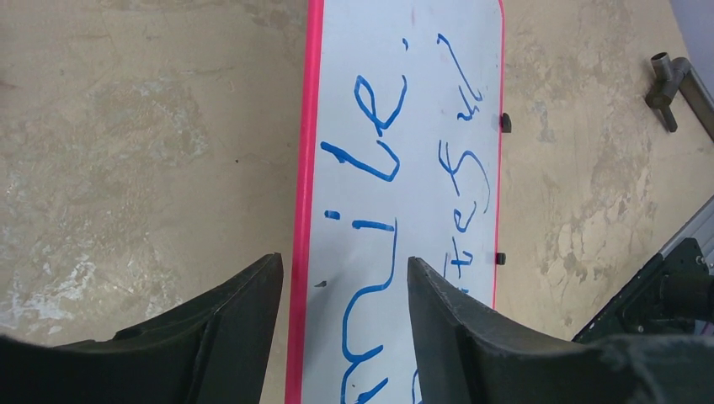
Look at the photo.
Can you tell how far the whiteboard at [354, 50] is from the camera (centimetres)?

around 17.5cm

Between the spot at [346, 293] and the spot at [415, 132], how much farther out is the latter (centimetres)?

around 5.6cm

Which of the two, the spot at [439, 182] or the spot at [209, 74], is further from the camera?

the spot at [209, 74]

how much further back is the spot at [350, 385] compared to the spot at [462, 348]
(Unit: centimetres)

around 10.6cm

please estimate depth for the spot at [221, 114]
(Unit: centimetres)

around 31.8cm

